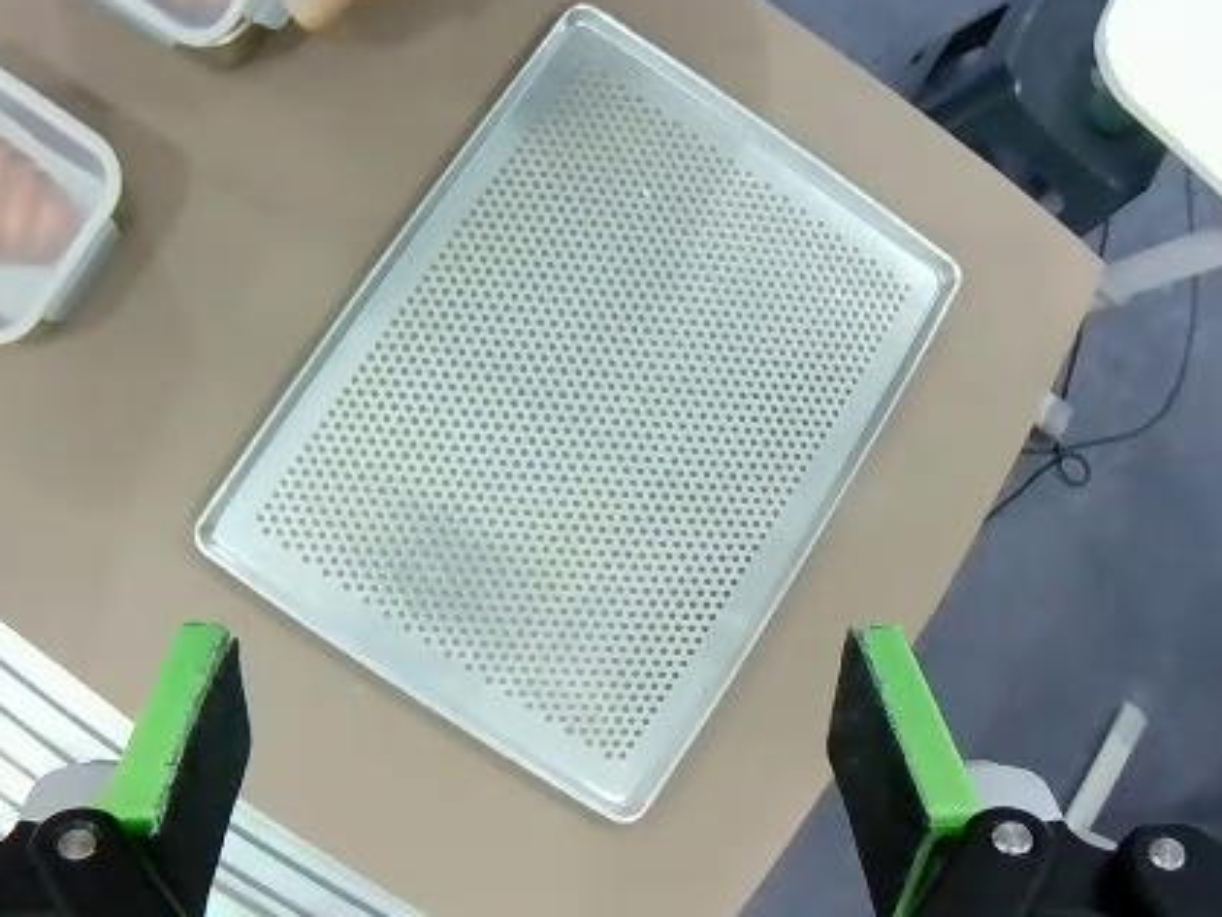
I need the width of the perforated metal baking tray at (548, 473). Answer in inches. 12.1 inches
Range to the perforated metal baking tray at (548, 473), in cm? It's roughly 60.6 centimeters from the lens.
